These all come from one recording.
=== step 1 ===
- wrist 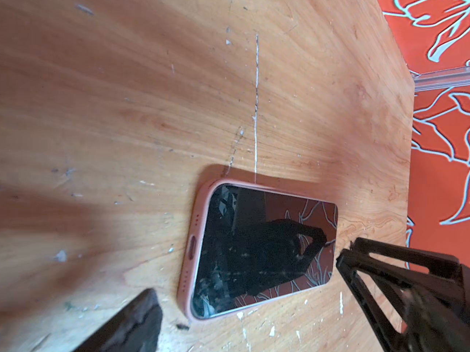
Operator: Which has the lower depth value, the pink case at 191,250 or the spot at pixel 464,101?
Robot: The pink case at 191,250 is nearer the lens.
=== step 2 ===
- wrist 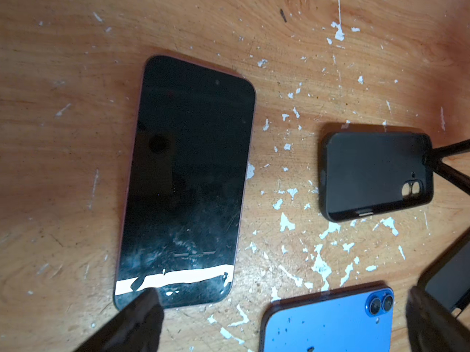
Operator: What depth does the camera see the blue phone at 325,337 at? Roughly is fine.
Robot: The camera is 0.21 m from the blue phone at 325,337.
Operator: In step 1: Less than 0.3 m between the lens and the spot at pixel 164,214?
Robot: yes
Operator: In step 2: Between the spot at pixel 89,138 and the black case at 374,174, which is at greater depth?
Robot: The black case at 374,174, I'd say.
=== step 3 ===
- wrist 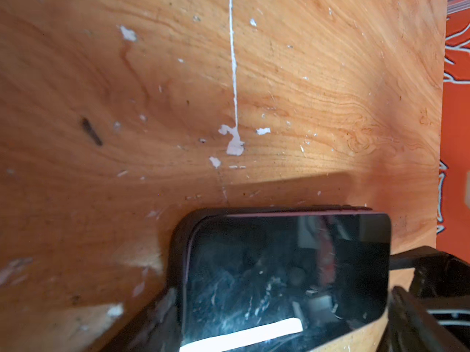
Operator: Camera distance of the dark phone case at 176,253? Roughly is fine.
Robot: Looks like 0.10 m.
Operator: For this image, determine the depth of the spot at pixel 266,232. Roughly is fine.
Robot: Roughly 0.12 m.
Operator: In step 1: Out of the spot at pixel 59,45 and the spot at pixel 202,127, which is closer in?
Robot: The spot at pixel 59,45 sits closer.
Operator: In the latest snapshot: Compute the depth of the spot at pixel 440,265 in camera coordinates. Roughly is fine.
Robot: I'd estimate 0.18 m.
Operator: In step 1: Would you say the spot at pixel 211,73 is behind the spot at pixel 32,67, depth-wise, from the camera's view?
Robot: yes
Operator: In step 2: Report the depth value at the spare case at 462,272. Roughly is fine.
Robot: Close to 0.28 m.
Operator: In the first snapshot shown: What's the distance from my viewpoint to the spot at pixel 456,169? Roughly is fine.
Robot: Roughly 0.53 m from the viewpoint.
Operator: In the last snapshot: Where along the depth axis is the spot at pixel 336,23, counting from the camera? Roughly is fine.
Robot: About 0.17 m from the camera.
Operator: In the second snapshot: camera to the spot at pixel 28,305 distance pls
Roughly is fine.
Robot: Estimated at 0.16 m.
